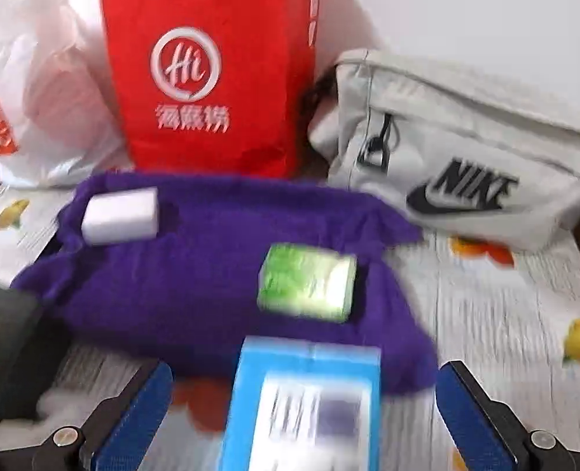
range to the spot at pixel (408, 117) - 13 inches
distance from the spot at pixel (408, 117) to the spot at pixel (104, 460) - 14 inches
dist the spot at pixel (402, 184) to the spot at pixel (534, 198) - 6 inches
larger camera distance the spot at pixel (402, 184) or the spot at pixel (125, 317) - the spot at pixel (402, 184)
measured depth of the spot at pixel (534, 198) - 13 inches
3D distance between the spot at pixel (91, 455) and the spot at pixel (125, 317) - 9 inches
